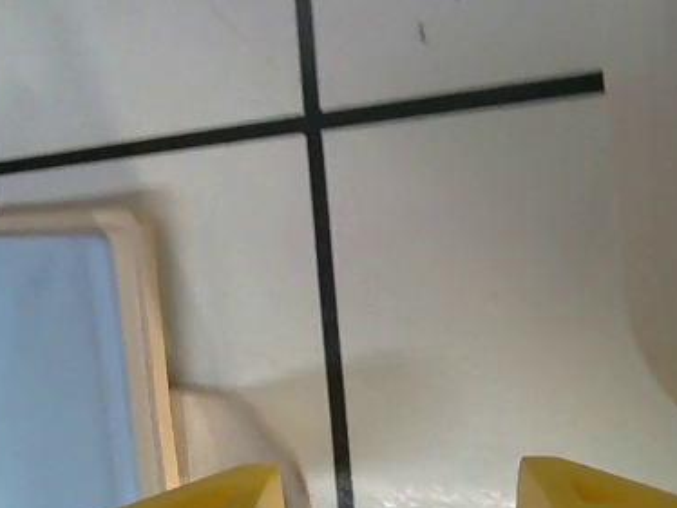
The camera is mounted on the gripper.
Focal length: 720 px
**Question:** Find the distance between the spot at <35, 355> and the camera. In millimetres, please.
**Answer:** 177 millimetres

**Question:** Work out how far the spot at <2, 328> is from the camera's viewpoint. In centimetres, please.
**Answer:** 18.2 centimetres

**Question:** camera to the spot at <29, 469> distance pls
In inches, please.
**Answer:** 7.2 inches

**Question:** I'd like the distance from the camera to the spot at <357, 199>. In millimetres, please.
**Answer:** 139 millimetres

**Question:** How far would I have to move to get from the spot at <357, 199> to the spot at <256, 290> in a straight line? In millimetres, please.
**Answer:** 31 millimetres

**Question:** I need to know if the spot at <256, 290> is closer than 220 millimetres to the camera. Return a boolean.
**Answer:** true

